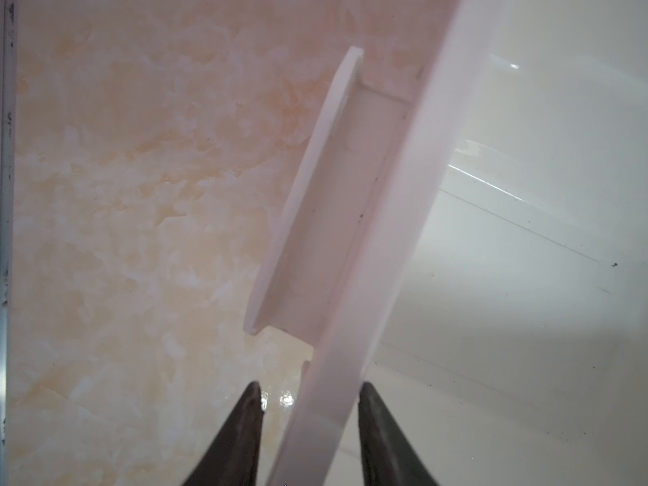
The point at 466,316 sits 9.9 inches from the camera.
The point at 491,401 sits 10.2 inches from the camera.
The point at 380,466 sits 2.7 inches from the camera.
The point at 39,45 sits 8.4 inches from the camera.
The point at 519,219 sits 10.0 inches from the camera.
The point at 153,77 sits 8.8 inches from the camera.
